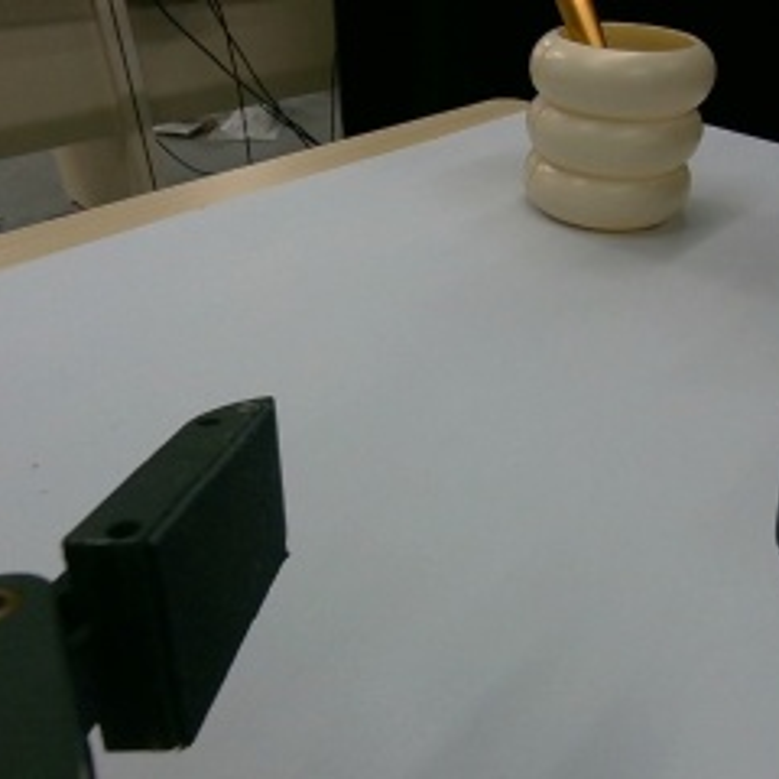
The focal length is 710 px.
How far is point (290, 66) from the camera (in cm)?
155.9
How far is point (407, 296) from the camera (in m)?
0.355
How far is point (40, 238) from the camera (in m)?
0.420
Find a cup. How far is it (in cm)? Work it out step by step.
Pixel: (618, 128)
Opposite edges: (533, 102), (701, 141)
Size in the image = sqrt((701 - 533)^2 + (141 - 102)^2) = 172 px
True size ≈ 9.9 cm
Distance from the camera = focal length * true size / size in the image = 710 * 9.9 / 172 = 40.9 cm
